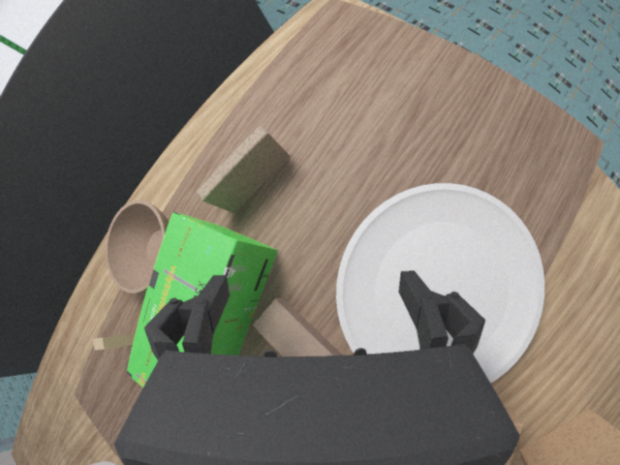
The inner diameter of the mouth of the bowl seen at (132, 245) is 81 mm.
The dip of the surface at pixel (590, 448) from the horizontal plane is 90°.
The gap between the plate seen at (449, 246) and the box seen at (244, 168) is 89 mm.
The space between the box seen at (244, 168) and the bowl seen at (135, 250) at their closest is 47 mm.
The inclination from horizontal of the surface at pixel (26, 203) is 90°.
